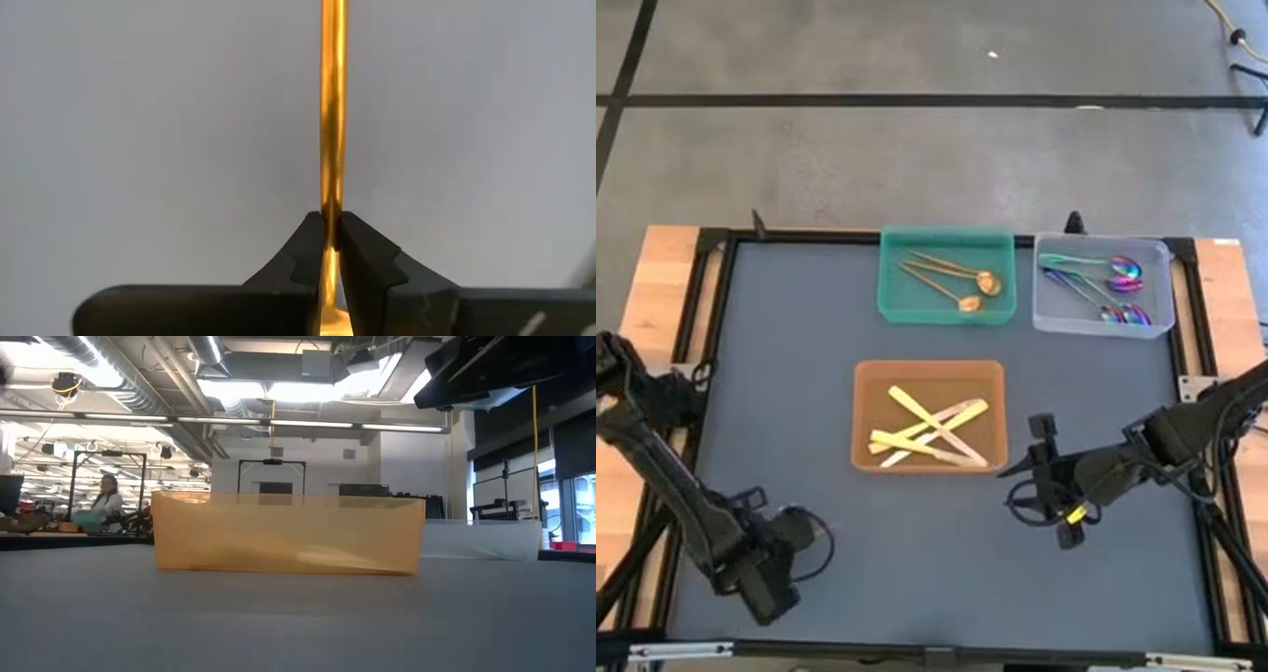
The gold-copper utensil seen at (332, 111) sits 10.3 cm from the camera.
The spot at (345, 81) lies at roughly 10.4 cm from the camera.
In camera coordinates, the spot at (478, 196) has a depth of 12.3 cm.
Measured point to point, the spot at (55, 319) and the gold-copper utensil seen at (332, 111) are 14.5 cm apart.
